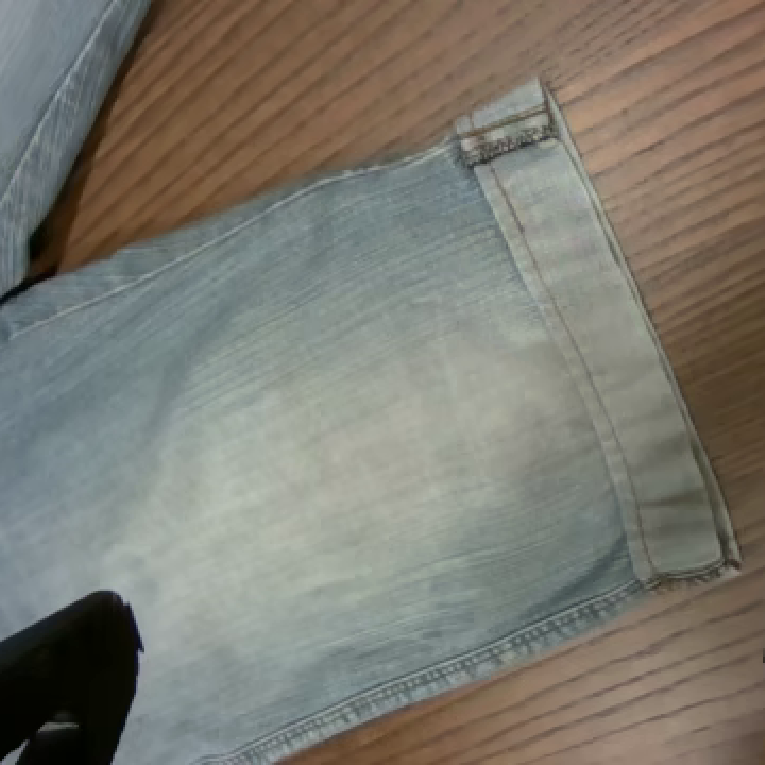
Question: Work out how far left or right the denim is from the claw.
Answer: Left 2.3 inches

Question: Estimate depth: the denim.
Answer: 11.7 inches

